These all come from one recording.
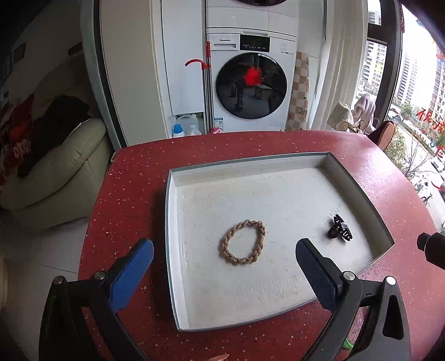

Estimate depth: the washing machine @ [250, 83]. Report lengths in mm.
970mm

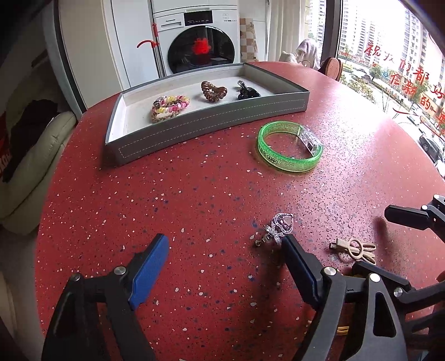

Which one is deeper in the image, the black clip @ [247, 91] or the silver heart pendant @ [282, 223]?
the black clip

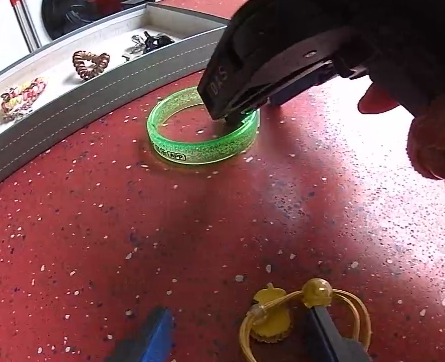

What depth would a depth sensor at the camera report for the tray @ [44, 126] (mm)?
209mm

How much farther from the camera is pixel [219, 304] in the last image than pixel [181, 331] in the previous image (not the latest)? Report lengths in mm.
42mm

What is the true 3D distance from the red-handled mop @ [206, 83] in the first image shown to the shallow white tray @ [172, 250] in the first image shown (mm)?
883mm

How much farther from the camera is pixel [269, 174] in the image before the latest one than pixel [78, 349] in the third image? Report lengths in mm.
45mm

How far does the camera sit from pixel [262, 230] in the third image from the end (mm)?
206mm

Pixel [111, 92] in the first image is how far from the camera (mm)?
622mm

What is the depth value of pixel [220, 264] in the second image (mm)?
115mm

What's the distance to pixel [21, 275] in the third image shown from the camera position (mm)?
146mm

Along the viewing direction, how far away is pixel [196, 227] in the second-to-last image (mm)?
133mm

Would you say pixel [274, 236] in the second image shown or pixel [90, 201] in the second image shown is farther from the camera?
pixel [90, 201] in the second image shown

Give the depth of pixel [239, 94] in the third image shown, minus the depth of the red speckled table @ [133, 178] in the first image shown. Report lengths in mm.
-176mm

